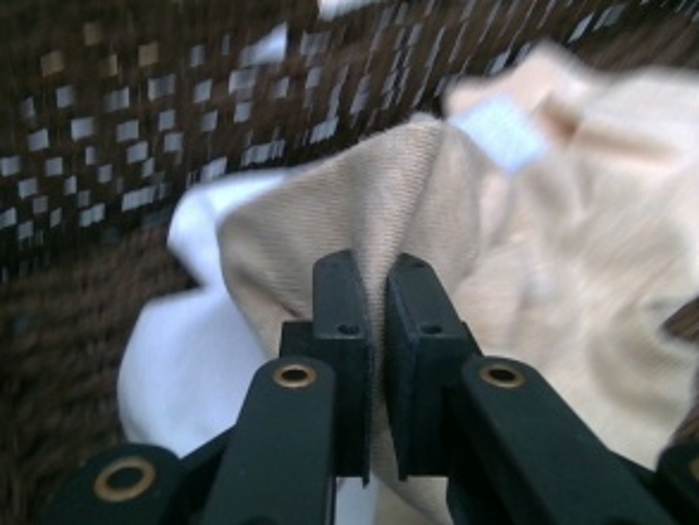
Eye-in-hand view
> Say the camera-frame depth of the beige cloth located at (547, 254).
In camera coordinates, the beige cloth located at (547, 254) has a depth of 7.1 inches.
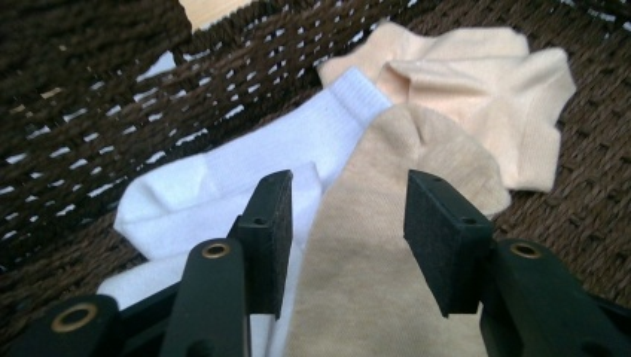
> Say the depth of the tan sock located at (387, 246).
In camera coordinates, the tan sock located at (387, 246) has a depth of 5.2 inches.
